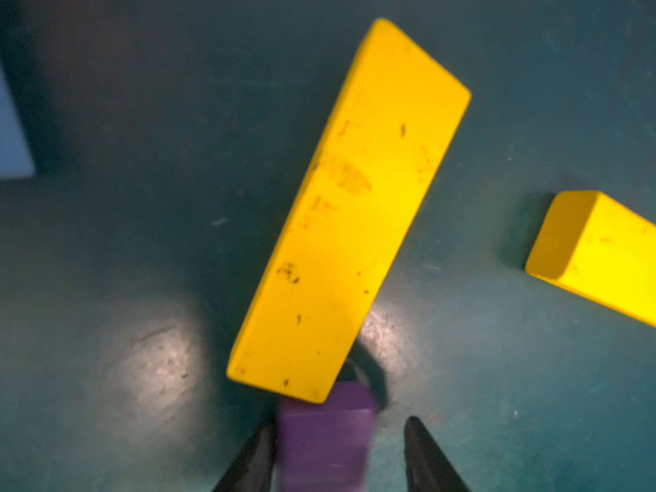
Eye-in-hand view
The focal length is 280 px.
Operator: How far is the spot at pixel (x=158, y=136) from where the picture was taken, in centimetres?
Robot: 7.2 centimetres
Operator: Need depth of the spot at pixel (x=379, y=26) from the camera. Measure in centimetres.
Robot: 6.5 centimetres
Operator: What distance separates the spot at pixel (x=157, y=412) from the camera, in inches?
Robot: 3.3 inches
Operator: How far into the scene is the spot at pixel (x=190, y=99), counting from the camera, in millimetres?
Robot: 72 millimetres
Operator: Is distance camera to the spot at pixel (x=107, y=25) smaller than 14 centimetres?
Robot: yes
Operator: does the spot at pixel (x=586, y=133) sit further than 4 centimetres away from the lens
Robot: yes
